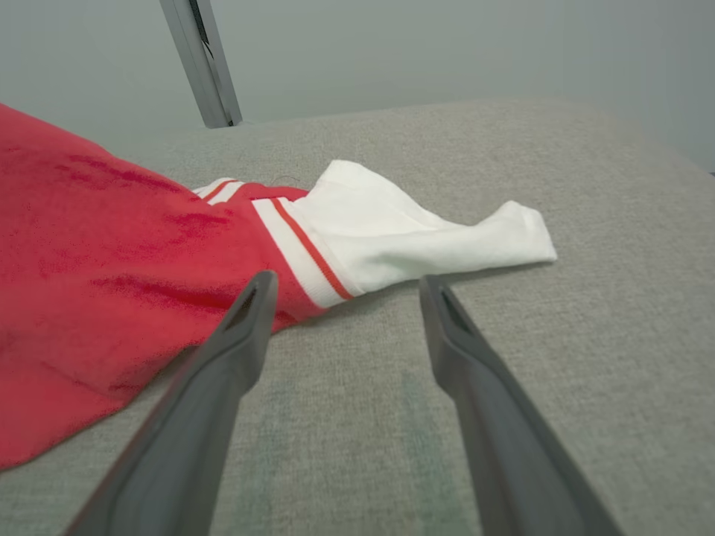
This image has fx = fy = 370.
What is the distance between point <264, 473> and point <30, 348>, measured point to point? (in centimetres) 10.3 centimetres
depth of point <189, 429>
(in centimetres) 6.3 centimetres
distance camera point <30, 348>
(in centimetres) 13.3 centimetres
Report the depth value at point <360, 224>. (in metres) 0.172 metres
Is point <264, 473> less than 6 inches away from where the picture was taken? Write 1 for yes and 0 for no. 1
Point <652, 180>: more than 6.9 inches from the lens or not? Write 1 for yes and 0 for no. 1
